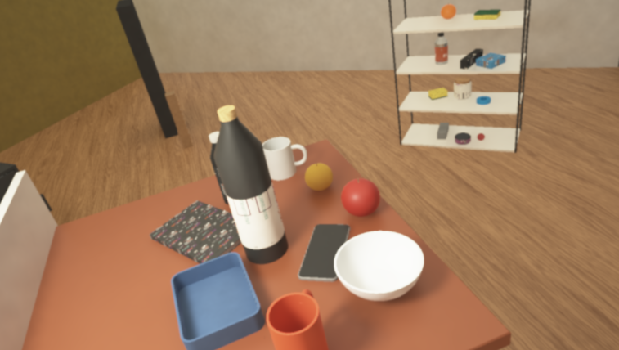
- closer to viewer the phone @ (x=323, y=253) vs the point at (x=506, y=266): phone @ (x=323, y=253)
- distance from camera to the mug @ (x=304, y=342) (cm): 59
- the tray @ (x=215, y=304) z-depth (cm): 80
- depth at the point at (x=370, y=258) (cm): 81
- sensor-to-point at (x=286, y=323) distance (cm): 66
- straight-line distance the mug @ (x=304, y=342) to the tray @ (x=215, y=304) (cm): 26
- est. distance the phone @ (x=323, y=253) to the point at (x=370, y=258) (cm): 9
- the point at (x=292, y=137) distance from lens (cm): 292
